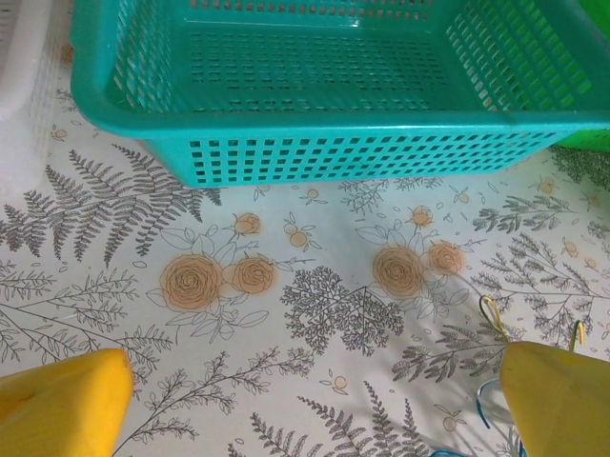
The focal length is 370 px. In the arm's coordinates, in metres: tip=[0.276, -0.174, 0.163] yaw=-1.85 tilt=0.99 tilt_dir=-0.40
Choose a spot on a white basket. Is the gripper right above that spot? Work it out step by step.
White basket: pixel (30, 33)
Where the gripper would land: (268, 410)
Gap right in the picture: about -0.136 m
Gap up in the picture: about 0.161 m
Picture right, in the arm's axes = (cos(yaw), sin(yaw)) = (cos(-1.85), sin(-1.85)) = (-0.276, -0.961)
Picture up, in the arm's axes = (-sin(yaw), cos(yaw)) = (0.961, -0.276)
Move = gap right * picture right + gap up * picture up = -0.136 * (-0.276, -0.961) + 0.161 * (0.961, -0.276) = (0.192, 0.086) m
Goal = tip + move = (0.276, -0.174) + (0.192, 0.086) = (0.468, -0.088) m
Distance to move = sqrt(0.192^2 + 0.086^2) = 0.210 m
Lined up (within 0.02 m)? 0.210 >= 0.02, so no
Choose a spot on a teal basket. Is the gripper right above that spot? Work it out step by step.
Teal basket: pixel (244, 90)
Where the gripper would land: (268, 410)
Gap right in the picture: about -0.034 m
Gap up in the picture: about 0.254 m
Picture right, in the arm's axes = (cos(yaw), sin(yaw)) = (cos(-1.85), sin(-1.85)) = (-0.276, -0.961)
Picture up, in the arm's axes = (-sin(yaw), cos(yaw)) = (0.961, -0.276)
Move = gap right * picture right + gap up * picture up = -0.034 * (-0.276, -0.961) + 0.254 * (0.961, -0.276) = (0.253, -0.037) m
Goal = tip + move = (0.276, -0.174) + (0.253, -0.037) = (0.529, -0.211) m
Distance to move = sqrt(0.253^2 + (-0.037)^2) = 0.256 m
Lined up (within 0.02 m)? 0.256 >= 0.02, so no
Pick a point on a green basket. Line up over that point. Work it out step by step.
Green basket: pixel (594, 140)
Where the gripper would land: (268, 410)
Gap right in the picture: about 0.294 m
Gap up in the picture: about 0.229 m
Picture right, in the arm's axes = (cos(yaw), sin(yaw)) = (cos(-1.85), sin(-1.85)) = (-0.276, -0.961)
Picture up, in the arm's axes = (-sin(yaw), cos(yaw)) = (0.961, -0.276)
Move = gap right * picture right + gap up * picture up = 0.294 * (-0.276, -0.961) + 0.229 * (0.961, -0.276) = (0.139, -0.346) m
Goal = tip + move = (0.276, -0.174) + (0.139, -0.346) = (0.415, -0.520) m
Distance to move = sqrt(0.139^2 + (-0.346)^2) = 0.373 m
Lined up before moving (within 0.02 m)? 0.373 >= 0.02, so no
